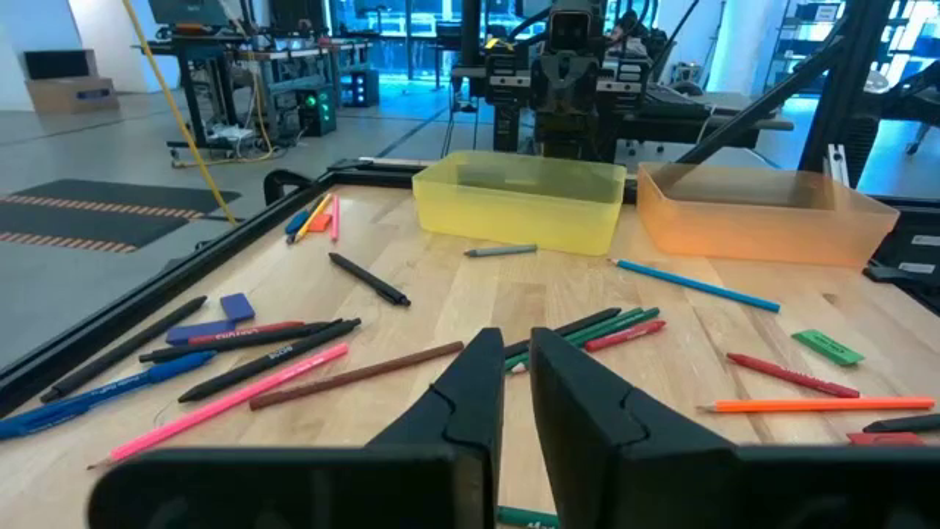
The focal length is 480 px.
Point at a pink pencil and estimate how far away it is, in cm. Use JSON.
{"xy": [210, 410], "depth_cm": 31.4}
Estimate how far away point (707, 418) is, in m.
0.32
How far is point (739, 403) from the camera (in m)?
0.33
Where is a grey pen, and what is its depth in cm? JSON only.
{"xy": [501, 250], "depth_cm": 55.2}
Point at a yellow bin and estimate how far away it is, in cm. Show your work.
Pixel: (514, 199)
Endpoints: (412, 183), (619, 212)
Size in the image = √((619 − 412)² + (212 − 183)²) = 209 px
Actual size ≈ 24.7 cm
Depth = focal length × actual size ÷ size in the image = 480 × 24.7 ÷ 209 = 56.7 cm
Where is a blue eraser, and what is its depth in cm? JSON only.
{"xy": [237, 306], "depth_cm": 42.6}
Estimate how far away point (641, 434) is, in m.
0.06
